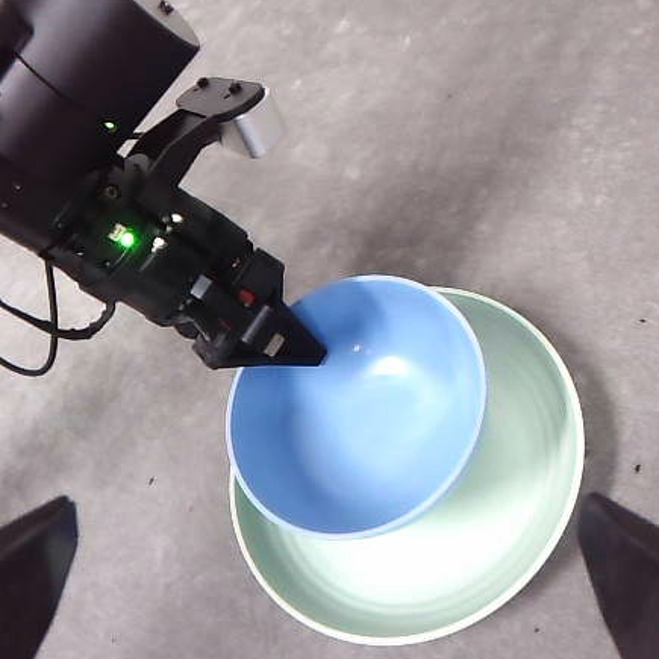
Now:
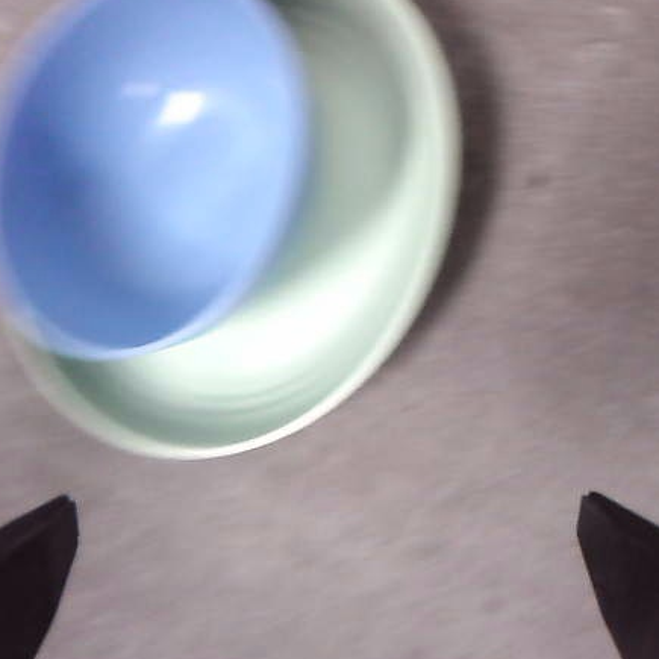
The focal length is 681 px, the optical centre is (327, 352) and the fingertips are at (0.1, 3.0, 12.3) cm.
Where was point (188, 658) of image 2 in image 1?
out of view
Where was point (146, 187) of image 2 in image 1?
[349, 420]
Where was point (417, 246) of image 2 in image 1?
[560, 505]
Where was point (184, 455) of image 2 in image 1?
[339, 635]
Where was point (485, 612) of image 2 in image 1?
out of view
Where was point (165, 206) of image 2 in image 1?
[361, 437]
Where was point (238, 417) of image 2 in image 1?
[389, 620]
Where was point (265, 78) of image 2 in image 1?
[455, 363]
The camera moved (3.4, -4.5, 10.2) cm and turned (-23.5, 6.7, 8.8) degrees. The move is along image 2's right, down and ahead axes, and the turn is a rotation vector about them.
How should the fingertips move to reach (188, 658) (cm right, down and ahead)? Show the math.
Match in image 1: out of view, so can't triangulate
Estimated depth ≈ 28.5 cm
Right of the camera = (x - centre x) × depth / focal length = (188 - 327) × 28.5 / 681 = -5.8 cm
Down from the camera = (y - centre y) × depth / focal length = (658 - 352) × 28.5 / 681 = 12.8 cm
Offset = (right, down, depth) - fingertips = (-5.8, 12.8, 28.5) - (0.1, 3.0, 12.3) = (-5.9, 9.8, 16.2) cm
If I closed now, would that point be between the fingertips? no
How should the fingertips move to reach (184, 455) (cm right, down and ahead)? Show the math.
Match in image 1: (339, 635)
Lens distortion: small
With the camera's turn undone = (339, 635) rotated by (23.5, -6.7, -8.8) degrees = (280, 343)
Parallax in y = 343 - 455 = -112 px
Pixels from centre = 343 - 352 = -9 px
Depth = (focal length × move down - pixels from centre × move ahead) / parallax = (681 × (-4.5) - (-9) × 10.2) / (-112) = (-3064.5 - (-91.8)) / (-112) = -2972.7 / (-112) = 26.5 cm
Right of the camera = (x - centre x) × depth / focal length = (184 - 327) × 26.5 / 681 = -5.6 cm
Down from the camera = (y - centre y) × depth / focal length = (455 - 352) × 26.5 / 681 = 4.0 cm
Offset = (right, down, depth) - fingertips = (-5.6, 4.0, 26.5) - (0.1, 3.0, 12.3) = (-5.7, 1.0, 14.2) cm
If I closed now, would that point be between the fingertips? no
